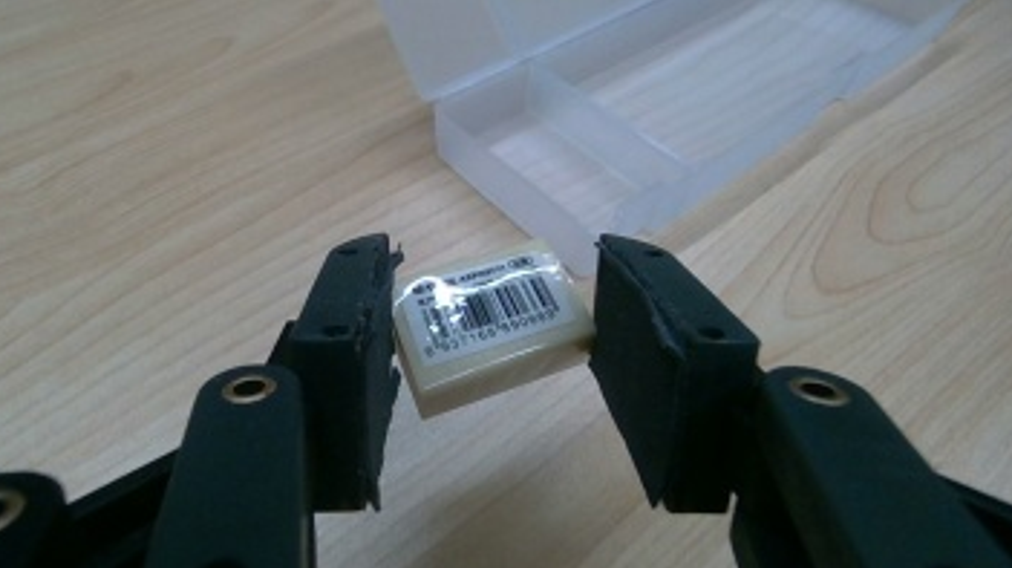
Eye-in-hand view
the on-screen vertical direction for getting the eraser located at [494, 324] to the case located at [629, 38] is up
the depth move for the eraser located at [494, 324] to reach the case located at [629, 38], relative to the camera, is farther
